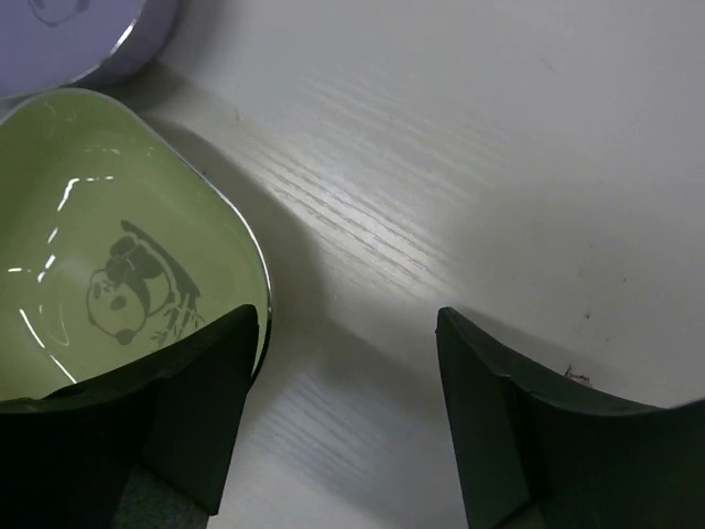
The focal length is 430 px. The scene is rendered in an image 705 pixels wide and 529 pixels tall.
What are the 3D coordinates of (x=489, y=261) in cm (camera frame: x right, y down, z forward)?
(4.5, 0.0, 15.5)

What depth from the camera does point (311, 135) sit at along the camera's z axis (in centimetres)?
17.0

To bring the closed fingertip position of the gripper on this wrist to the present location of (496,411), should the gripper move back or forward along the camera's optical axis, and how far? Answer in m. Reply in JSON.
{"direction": "back", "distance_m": 0.066}

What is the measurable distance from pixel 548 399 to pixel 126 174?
18.8cm

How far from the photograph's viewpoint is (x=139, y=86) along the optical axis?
188 mm

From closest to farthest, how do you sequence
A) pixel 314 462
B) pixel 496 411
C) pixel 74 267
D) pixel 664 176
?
pixel 496 411, pixel 664 176, pixel 314 462, pixel 74 267

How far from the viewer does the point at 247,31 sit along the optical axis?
0.576ft

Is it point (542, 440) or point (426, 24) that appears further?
point (426, 24)

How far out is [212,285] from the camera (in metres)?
0.179

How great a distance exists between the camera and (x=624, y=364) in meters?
0.145

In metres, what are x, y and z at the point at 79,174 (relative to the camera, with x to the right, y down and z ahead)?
(-0.123, -0.038, 0.187)

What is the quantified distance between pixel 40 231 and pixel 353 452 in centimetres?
17.0

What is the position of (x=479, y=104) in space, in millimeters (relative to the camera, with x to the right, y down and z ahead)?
(42, -57, 155)

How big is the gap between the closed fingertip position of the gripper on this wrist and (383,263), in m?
0.027

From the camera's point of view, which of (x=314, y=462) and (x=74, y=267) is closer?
(x=314, y=462)

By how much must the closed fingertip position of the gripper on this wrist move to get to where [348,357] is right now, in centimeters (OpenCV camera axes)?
(0.1, 1.8, 1.8)

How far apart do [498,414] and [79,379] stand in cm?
19.4

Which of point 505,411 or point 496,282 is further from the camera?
point 496,282

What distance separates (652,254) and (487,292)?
0.055m

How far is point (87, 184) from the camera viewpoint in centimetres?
19.0

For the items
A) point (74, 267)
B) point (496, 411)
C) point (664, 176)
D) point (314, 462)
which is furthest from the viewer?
point (74, 267)

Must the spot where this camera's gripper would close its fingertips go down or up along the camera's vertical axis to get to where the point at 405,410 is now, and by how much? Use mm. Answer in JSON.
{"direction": "down", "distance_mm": 37}

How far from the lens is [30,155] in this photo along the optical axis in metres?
0.173

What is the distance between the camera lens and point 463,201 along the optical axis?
157 millimetres

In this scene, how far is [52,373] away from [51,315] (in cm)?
2.6

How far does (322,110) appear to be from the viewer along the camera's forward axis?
168 mm

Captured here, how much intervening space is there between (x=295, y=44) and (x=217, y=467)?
0.152 m
